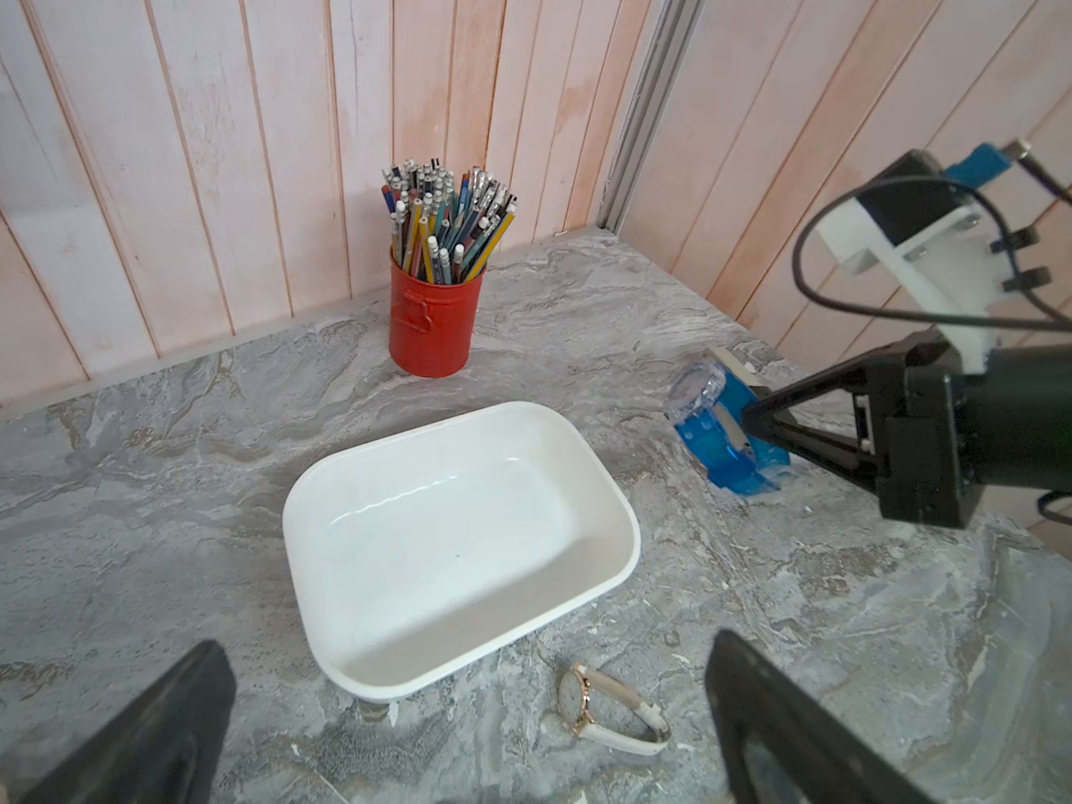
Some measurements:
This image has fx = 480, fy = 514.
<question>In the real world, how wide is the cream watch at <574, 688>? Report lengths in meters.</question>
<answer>Just about 0.041 meters.</answer>
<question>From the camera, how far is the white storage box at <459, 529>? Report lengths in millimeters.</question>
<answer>Its depth is about 400 millimeters.</answer>
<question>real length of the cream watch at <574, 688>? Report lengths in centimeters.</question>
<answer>That's around 7.9 centimeters.</answer>
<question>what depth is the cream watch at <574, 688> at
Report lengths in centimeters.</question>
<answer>32.4 centimeters or so.</answer>
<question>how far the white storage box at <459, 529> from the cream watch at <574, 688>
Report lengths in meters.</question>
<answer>Somewhere around 0.134 meters.</answer>
